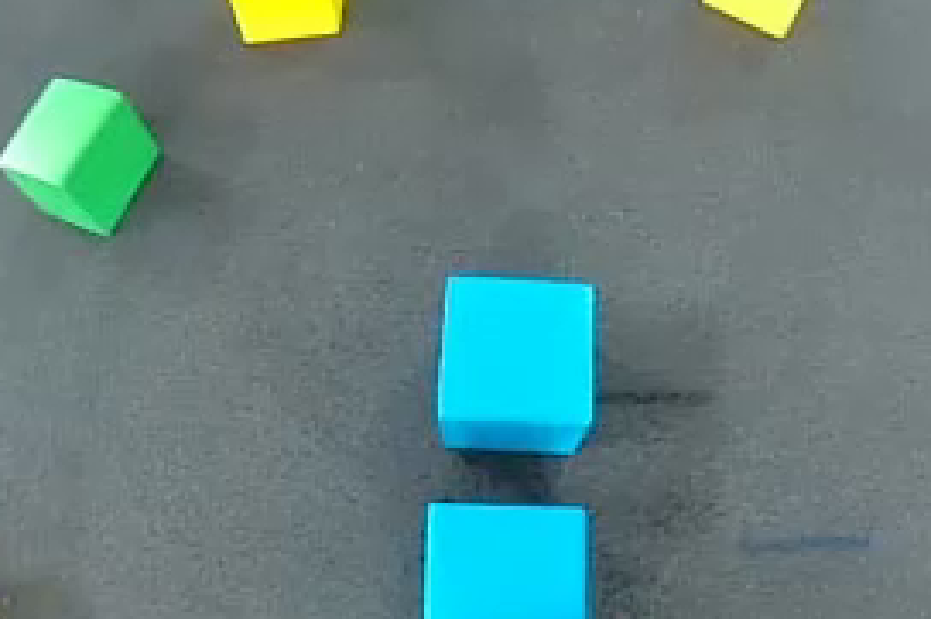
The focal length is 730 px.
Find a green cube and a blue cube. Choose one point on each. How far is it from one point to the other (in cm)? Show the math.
Green cube: pixel (80, 155), depth ≈ 14.6 cm
Blue cube: pixel (515, 388), depth ≈ 14.0 cm
Difference in the image plane ≈ 12.7 cm
Depth difference = 14.6 - 14.0 = 0.6 cm
Straight-line distance = √(difference in the image plane² + depth difference²) = √(12.7² + 0.6²) = 12.7 cm
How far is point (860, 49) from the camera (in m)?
0.21
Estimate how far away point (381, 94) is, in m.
0.19
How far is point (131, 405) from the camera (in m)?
0.16
